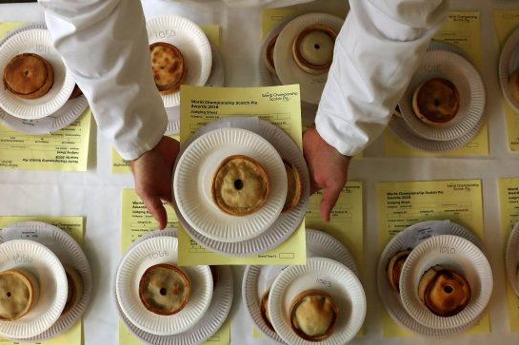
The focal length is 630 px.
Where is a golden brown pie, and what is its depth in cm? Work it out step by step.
Pixel: (240, 185)
Opposite edges: (239, 155), (241, 215)
Size in the image = √((241 − 239)² + (215 − 155)²) = 60 px
Real size ≈ 9.8 cm
Distance from the camera = focal length × real size / size in the image = 630 × 9.8 / 60 = 102.9 cm
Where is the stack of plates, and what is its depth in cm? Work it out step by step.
Pixel: (201, 182)
Opposite edges: (235, 255), (240, 117)
Size in the image = √((240 − 235)² + (255 − 117)²) = 138 px
Real size ≈ 22.8 cm
Distance from the camera = focal length × real size / size in the image = 630 × 22.8 / 138 = 104.1 cm
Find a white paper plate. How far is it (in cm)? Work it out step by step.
Pixel: (284, 218)
Opposite edges: (250, 255), (267, 122)
Size in the image = √((267 − 250)² + (255 − 122)²) = 134 px
Real size ≈ 22.2 cm
Distance from the camera = focal length × real size / size in the image = 630 × 22.2 / 134 = 104.4 cm
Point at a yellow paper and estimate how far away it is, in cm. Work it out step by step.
Pixel: (243, 105)
Opposite edges: (241, 88), (245, 263)
Size in the image = √((245 − 241)² + (263 − 88)²) = 175 px
Real size ≈ 29.1 cm
Distance from the camera = focal length × real size / size in the image = 630 × 29.1 / 175 = 104.8 cm
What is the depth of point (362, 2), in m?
0.956
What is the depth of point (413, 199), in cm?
126.4
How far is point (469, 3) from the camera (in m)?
1.322
